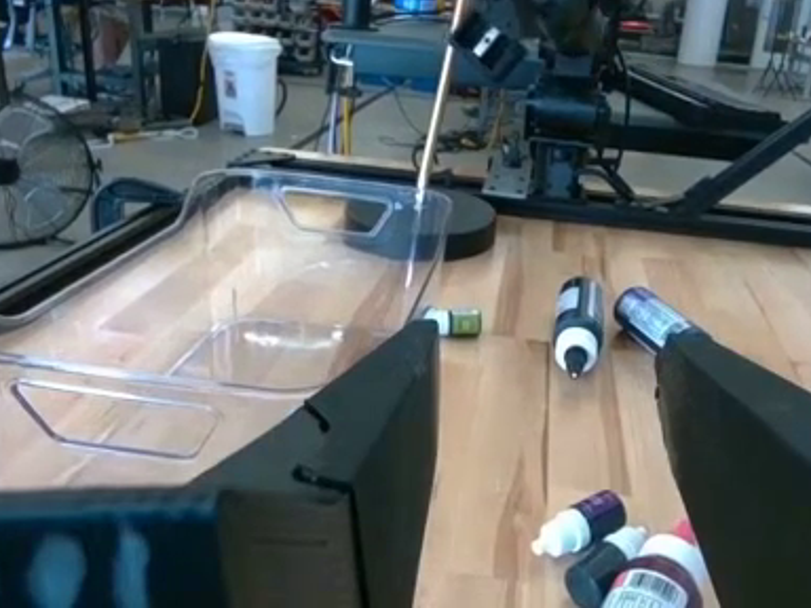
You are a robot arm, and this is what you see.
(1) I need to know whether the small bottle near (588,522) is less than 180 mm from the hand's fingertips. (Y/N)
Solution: N
